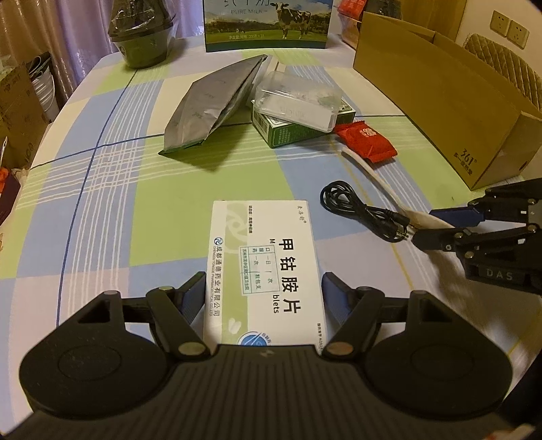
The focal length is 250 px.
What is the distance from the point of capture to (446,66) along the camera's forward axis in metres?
0.22

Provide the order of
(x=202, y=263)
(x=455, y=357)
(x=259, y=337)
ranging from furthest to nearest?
(x=202, y=263) → (x=259, y=337) → (x=455, y=357)

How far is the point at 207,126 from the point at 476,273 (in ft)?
0.80

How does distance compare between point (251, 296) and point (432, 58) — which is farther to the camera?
point (432, 58)

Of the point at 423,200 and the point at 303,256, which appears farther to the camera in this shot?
the point at 423,200

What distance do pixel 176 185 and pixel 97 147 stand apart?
0.15 metres

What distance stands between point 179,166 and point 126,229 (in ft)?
0.28

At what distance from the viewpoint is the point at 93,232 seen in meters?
0.19

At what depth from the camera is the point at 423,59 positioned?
0.25 metres

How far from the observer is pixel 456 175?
261 millimetres

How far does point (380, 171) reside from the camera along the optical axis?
0.25 m

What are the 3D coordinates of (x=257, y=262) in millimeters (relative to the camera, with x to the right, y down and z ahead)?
(-6, 27, 150)

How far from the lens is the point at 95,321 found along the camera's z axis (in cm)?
7.0

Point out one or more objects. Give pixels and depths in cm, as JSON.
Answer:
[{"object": "spoon", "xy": [373, 176], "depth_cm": 24.3}, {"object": "white medicine box", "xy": [264, 257], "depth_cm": 15.1}]

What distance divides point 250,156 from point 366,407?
0.24 meters

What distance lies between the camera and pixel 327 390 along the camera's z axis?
0.05 metres

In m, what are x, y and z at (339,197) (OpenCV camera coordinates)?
(0.064, -0.017, 0.219)

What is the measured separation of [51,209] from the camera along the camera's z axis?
204 millimetres
